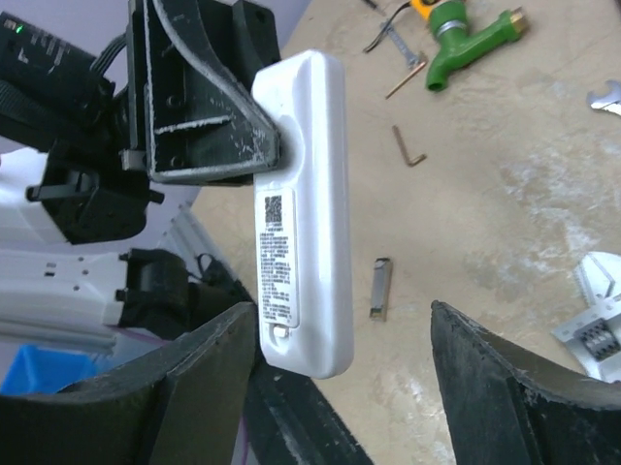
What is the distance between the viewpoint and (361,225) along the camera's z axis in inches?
17.55

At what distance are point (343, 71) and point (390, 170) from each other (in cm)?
28.2

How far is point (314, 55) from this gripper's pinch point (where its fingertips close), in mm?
99

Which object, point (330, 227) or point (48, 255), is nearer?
point (330, 227)

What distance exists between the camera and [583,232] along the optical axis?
0.933 ft

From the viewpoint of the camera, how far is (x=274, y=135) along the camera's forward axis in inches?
6.44

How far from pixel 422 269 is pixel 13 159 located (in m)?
0.334

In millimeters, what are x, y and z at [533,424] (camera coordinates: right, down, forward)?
(35, 31, 63)

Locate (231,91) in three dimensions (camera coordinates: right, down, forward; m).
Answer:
(-0.033, -0.060, 0.182)

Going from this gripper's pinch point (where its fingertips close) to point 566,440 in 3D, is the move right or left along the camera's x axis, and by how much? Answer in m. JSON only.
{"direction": "right", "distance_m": 0.024}

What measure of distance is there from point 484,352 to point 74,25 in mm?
691

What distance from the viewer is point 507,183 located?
1.115ft

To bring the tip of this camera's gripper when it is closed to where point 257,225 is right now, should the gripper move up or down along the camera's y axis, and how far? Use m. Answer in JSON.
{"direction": "up", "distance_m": 0.031}

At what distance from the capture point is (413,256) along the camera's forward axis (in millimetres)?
384

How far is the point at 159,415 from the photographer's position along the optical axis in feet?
0.239

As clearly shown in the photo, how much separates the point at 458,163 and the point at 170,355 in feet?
1.132

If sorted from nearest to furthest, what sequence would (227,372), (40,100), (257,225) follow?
(227,372), (257,225), (40,100)

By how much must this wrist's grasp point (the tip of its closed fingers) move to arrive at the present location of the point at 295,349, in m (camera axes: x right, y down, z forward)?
(-0.017, 0.019, 0.024)

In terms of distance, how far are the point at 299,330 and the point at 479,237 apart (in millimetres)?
229

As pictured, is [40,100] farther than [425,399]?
No

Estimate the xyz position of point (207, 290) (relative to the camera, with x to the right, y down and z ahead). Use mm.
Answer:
(-126, 71, 529)

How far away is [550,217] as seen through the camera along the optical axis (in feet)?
1.000

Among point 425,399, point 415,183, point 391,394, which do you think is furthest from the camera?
point 415,183

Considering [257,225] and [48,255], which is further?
[48,255]

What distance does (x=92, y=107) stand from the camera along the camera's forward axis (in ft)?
0.889

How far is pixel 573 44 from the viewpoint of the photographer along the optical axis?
0.336 m

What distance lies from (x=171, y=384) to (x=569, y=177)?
32.5 centimetres
